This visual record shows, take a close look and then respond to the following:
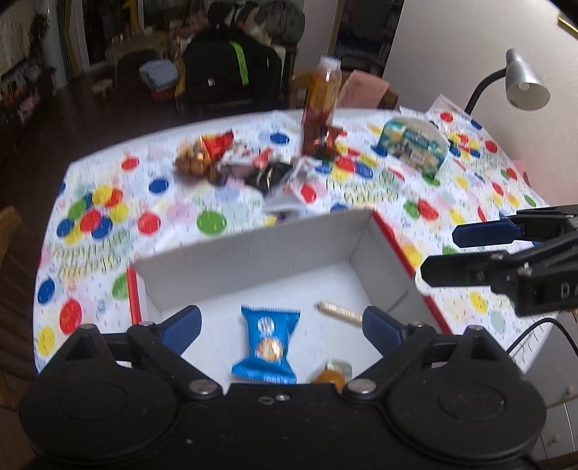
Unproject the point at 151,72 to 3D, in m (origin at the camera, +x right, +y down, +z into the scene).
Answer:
(-1.207, -1.584, 1.859)

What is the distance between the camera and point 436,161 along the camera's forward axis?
1.660 feet

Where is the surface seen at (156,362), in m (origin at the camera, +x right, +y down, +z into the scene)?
(-0.037, 0.034, 0.067)

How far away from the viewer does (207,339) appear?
29.8cm

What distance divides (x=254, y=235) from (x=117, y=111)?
259.5cm

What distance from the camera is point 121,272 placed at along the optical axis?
33.0 centimetres

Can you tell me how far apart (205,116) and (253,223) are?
6.102ft

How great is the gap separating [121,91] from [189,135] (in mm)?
2749

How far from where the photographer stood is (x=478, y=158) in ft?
2.08

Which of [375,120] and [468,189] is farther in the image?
[375,120]

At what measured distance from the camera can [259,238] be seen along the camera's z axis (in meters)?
0.28

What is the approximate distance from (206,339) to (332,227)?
198 mm

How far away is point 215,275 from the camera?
295mm

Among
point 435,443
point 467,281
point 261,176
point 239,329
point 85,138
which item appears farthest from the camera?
point 85,138

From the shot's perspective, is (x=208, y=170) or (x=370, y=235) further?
(x=208, y=170)

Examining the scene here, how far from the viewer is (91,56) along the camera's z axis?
270.1 cm

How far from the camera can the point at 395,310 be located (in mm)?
302

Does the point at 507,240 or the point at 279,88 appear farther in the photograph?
the point at 279,88

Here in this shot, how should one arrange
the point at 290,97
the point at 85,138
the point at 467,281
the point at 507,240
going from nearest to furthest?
1. the point at 467,281
2. the point at 507,240
3. the point at 290,97
4. the point at 85,138

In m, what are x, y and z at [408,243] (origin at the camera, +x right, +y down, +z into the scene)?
(0.209, -0.004, 0.421)

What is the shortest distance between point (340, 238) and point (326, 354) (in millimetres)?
143

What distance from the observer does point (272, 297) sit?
341mm

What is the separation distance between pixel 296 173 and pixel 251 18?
7.421ft
